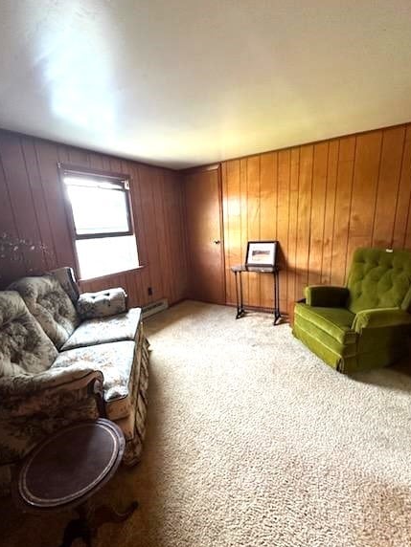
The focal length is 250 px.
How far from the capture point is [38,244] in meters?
2.43

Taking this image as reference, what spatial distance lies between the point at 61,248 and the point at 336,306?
2.97m

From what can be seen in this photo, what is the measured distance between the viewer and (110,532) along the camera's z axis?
1.09 m

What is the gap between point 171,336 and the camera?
3040 mm

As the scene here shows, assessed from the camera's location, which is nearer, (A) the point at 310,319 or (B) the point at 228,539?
(B) the point at 228,539

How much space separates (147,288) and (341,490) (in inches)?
119

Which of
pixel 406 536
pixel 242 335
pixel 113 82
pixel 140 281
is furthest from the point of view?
pixel 140 281

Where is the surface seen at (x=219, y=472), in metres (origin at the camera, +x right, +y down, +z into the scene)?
(0.08, 1.09, 1.32)

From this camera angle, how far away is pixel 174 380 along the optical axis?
85.9 inches

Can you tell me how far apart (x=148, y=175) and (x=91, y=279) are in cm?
167

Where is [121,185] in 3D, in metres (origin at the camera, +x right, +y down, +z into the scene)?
(-1.07, -1.11, 3.27)

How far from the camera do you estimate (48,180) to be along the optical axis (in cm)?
250

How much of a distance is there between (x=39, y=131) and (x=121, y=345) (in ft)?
6.54

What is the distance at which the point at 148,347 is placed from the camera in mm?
2756

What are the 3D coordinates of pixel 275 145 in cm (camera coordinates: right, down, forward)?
(84, -152, 305)

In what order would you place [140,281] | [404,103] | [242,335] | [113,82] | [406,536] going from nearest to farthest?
[406,536], [113,82], [404,103], [242,335], [140,281]

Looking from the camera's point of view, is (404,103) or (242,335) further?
(242,335)

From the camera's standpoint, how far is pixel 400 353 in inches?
85.4

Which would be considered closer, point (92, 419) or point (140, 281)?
point (92, 419)

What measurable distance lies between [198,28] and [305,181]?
7.44 feet

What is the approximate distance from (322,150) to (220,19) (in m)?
2.21

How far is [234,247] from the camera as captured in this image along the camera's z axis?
379 cm

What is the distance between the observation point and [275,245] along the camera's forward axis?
3359 mm
